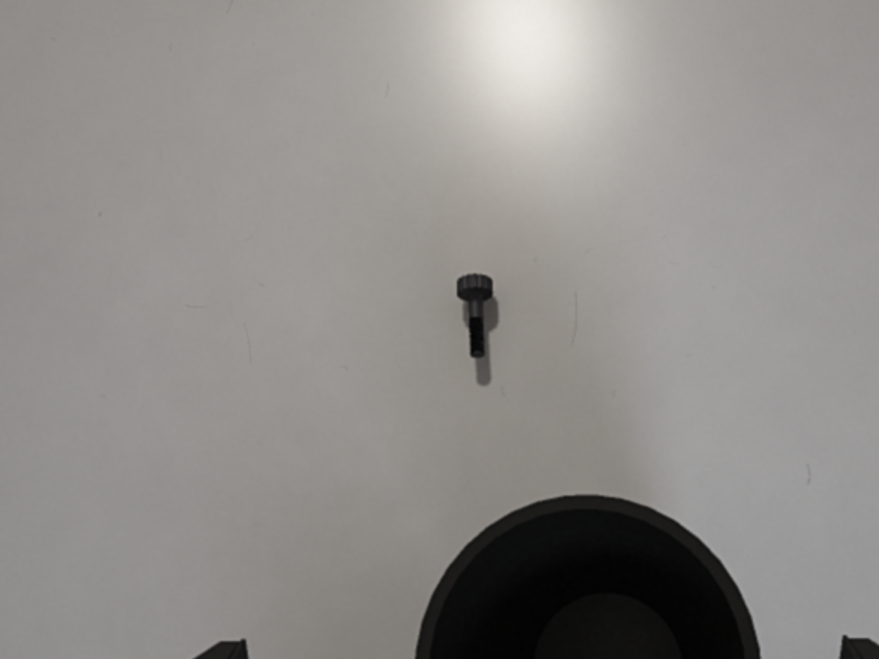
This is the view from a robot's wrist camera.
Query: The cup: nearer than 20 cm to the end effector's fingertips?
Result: Yep.
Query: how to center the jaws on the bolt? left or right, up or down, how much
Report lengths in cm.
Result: Left: 2.2 cm, up: 1.2 cm.
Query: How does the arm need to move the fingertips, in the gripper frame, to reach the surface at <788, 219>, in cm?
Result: Right: 8.1 cm, up: 3.6 cm, forward: 17.8 cm.
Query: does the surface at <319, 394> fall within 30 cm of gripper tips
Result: Yep.
